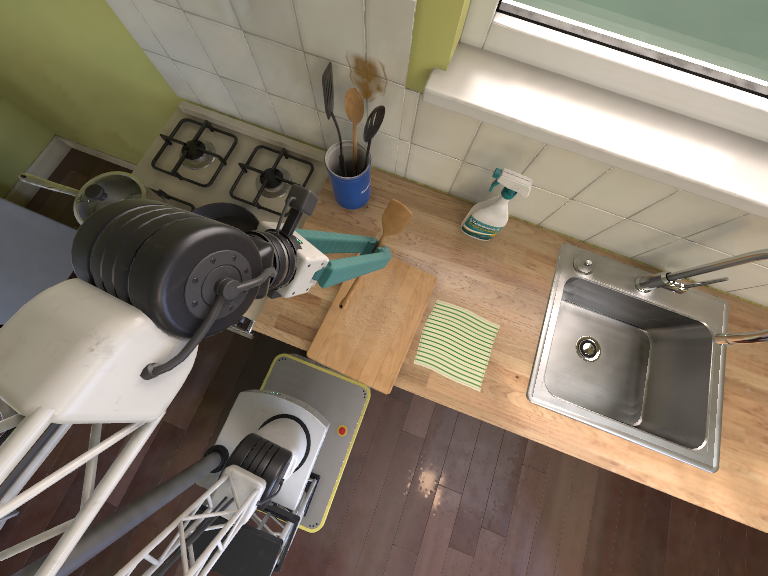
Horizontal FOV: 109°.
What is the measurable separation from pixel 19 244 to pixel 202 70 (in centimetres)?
150.8

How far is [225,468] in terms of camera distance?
2.268ft

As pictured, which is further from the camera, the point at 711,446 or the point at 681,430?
the point at 681,430

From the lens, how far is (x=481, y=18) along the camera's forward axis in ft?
1.714

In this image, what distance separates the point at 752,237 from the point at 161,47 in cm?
159.4

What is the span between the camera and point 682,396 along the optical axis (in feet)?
2.737

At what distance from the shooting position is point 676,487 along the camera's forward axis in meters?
0.717

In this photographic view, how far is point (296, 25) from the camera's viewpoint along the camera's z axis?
57.0 centimetres

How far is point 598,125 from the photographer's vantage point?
53.6 cm

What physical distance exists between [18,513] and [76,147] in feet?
7.119

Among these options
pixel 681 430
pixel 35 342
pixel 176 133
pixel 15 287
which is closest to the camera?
pixel 35 342

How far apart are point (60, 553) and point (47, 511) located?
219.8 centimetres

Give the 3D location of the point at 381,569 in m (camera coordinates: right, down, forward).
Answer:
(-0.013, 1.446, 1.399)

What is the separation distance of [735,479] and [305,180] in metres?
1.484

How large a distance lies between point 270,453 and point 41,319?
2.499 feet

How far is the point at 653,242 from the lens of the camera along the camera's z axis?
0.769 metres

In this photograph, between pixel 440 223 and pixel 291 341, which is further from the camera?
pixel 440 223

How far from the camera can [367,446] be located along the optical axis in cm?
153.0

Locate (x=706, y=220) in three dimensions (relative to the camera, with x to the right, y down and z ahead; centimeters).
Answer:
(76.4, -16.0, 64.5)

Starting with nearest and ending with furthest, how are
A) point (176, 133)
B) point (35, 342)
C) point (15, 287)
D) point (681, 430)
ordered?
point (35, 342)
point (681, 430)
point (176, 133)
point (15, 287)

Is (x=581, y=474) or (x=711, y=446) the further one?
(x=581, y=474)

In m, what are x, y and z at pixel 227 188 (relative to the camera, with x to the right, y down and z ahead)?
(-0.512, -0.326, 0.892)

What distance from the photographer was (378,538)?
1430 millimetres
